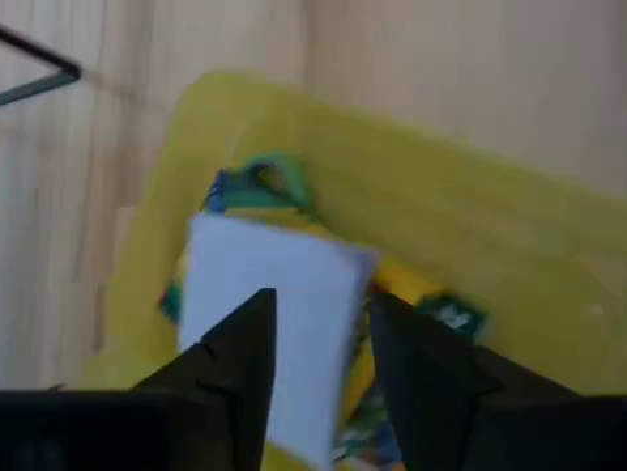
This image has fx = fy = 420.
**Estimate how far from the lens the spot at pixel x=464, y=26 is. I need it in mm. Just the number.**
193

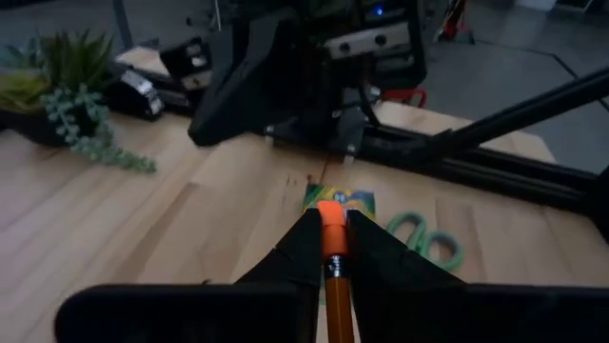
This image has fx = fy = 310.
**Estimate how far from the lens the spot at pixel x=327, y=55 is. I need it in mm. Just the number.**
183

